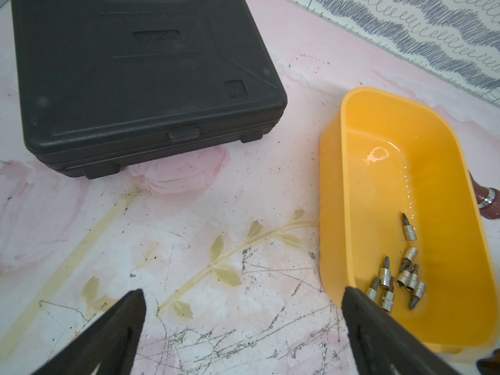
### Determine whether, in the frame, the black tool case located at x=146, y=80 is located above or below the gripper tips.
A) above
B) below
A) above

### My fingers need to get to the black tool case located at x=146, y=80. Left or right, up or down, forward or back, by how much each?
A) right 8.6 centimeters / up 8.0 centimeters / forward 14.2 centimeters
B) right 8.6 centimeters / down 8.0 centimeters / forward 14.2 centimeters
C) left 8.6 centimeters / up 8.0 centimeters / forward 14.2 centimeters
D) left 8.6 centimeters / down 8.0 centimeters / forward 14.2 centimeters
C) left 8.6 centimeters / up 8.0 centimeters / forward 14.2 centimeters

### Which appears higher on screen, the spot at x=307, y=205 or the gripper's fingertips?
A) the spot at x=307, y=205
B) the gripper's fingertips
A) the spot at x=307, y=205

